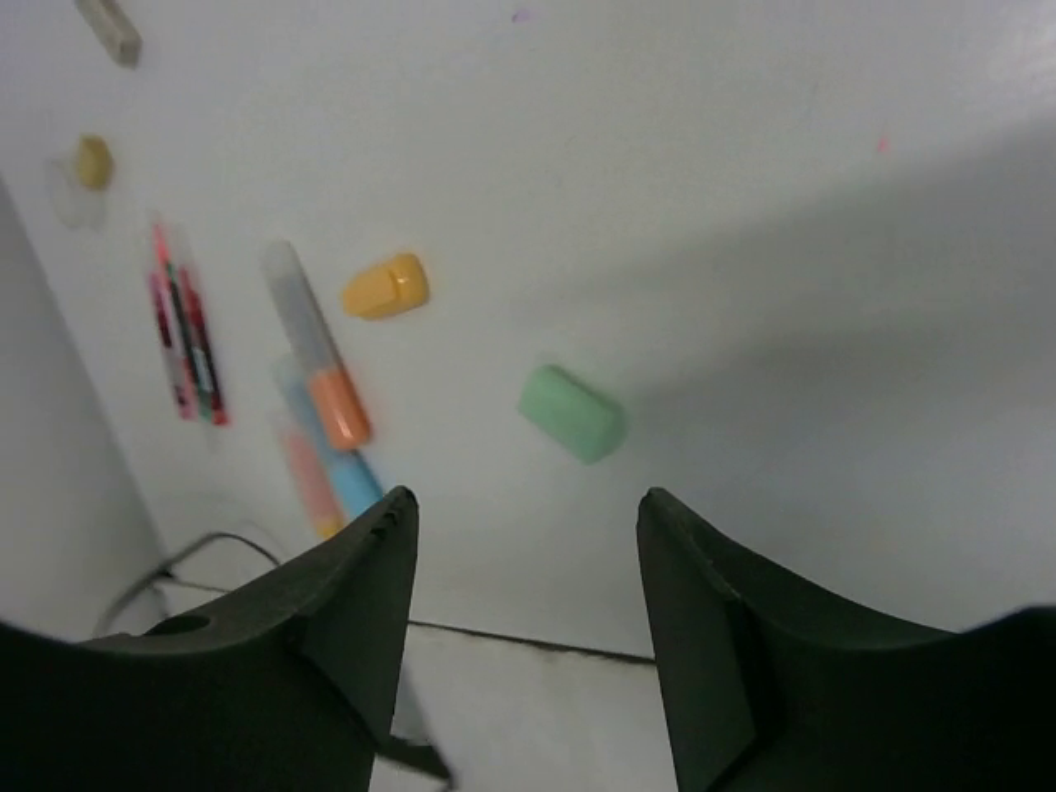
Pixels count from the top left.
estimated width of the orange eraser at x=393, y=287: 0.024 metres
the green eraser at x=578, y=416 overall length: 0.044 metres
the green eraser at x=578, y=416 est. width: 0.024 metres
